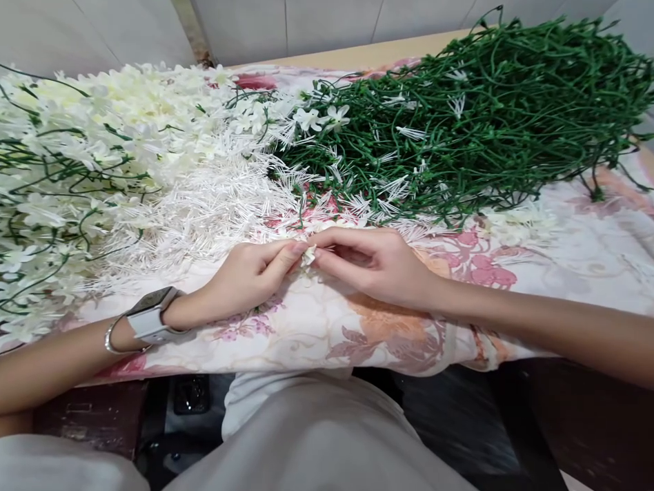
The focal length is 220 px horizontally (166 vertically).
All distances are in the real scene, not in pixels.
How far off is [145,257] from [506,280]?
1.161ft

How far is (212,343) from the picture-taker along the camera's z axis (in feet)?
0.60

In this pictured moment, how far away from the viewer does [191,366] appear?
6.79 inches

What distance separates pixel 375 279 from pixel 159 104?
38.9cm

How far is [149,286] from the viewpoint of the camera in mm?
193

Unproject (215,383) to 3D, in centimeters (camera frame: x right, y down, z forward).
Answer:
(-26.5, 43.6, 46.5)

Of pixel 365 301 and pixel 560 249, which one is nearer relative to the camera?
pixel 365 301

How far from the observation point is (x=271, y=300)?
0.674 ft

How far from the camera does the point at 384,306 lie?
0.22 metres

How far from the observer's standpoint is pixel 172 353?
17.3cm

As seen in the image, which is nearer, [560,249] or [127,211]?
[127,211]

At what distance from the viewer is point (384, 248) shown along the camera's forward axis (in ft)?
0.54

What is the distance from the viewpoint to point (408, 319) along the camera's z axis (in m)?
0.22

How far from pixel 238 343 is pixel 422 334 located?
0.533ft

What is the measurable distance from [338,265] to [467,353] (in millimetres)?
154

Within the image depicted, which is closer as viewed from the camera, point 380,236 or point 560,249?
point 380,236

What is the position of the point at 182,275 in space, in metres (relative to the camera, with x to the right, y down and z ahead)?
(-0.153, 0.043, 0.201)

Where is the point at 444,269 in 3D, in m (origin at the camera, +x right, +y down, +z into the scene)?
(0.105, 0.031, 0.238)

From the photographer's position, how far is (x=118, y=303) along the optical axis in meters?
0.18

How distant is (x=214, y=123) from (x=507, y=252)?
1.163ft

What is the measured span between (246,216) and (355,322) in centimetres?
17.2
